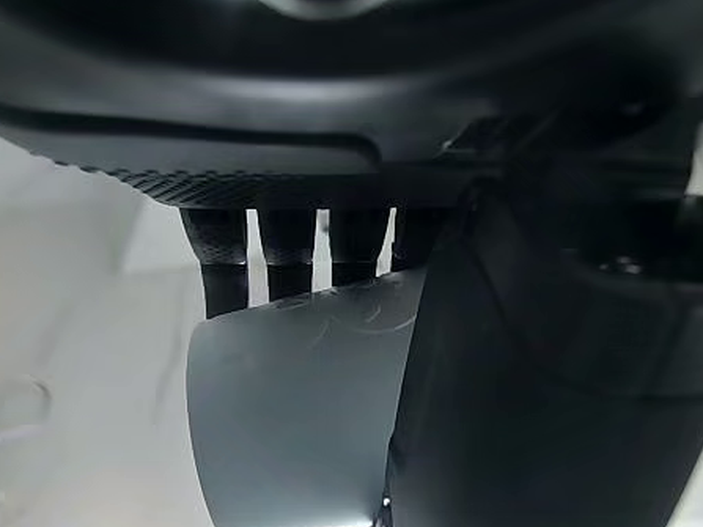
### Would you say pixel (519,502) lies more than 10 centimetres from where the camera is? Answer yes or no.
no

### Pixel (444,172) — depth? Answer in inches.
3.0 inches

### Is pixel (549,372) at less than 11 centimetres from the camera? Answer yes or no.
yes

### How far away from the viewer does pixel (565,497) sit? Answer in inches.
2.6 inches

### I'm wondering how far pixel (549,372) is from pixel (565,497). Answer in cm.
1.9 centimetres

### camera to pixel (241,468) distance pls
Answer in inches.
3.8 inches

